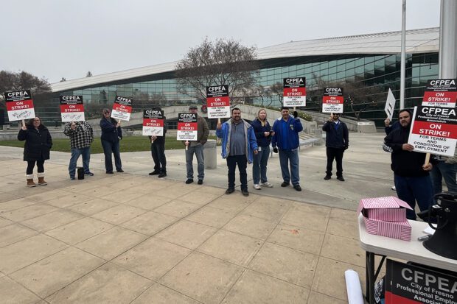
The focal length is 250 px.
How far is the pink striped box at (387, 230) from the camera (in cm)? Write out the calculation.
Endpoints: (364, 226), (411, 231)
Physical size ≈ 37.0 cm
Size in the image = sqrt((411 - 364)^2 + (231 - 226)^2) = 47 px
Depth = focal length * physical size / size in the image = 250 * 37.0 / 47 = 196.8 cm
